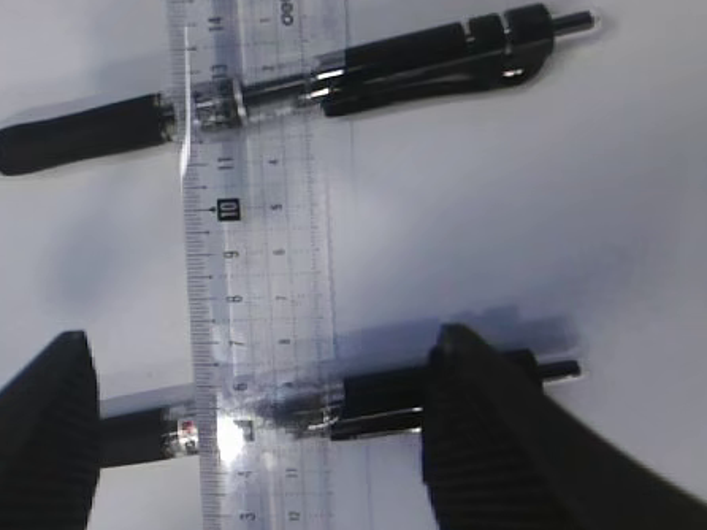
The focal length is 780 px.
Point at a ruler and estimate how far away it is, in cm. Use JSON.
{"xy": [254, 15], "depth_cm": 17.5}
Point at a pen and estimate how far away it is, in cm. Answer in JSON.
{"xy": [493, 51], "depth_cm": 16.2}
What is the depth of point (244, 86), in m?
0.170
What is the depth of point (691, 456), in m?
0.175
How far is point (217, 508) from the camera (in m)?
0.189
